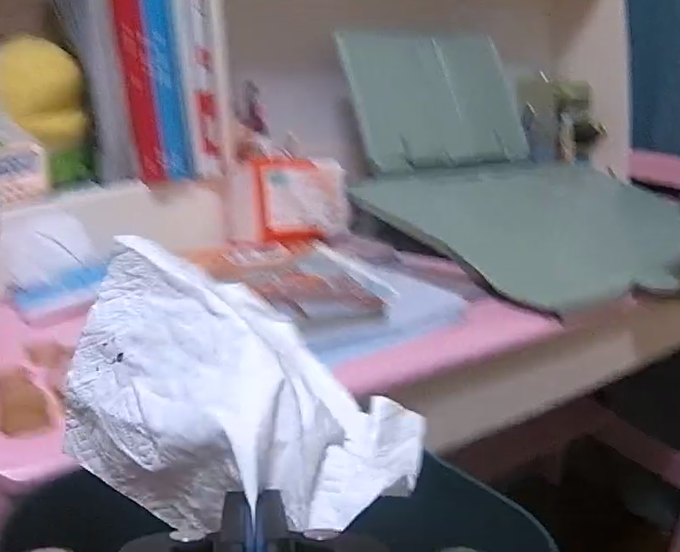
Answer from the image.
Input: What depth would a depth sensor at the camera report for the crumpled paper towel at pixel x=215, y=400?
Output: 14.8cm
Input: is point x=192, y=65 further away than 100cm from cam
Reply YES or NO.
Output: NO
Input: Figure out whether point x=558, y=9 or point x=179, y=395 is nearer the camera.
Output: point x=179, y=395
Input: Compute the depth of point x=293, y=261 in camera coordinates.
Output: 61.2cm
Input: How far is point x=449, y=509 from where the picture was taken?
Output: 31.6cm
